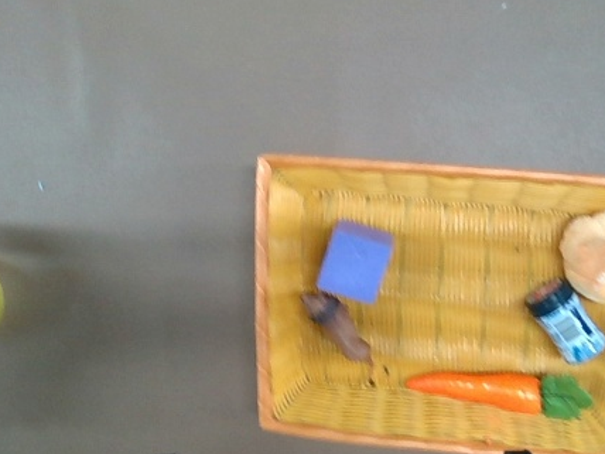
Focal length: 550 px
Does nudging the cube at 359,251 toward the left edge of the picture mean closing in on the can at 554,304 sideways? No
If the can at 554,304 is struck on the side facing away from the cube at 359,251, which way does it get knocked from the camera's view, left or right? Left
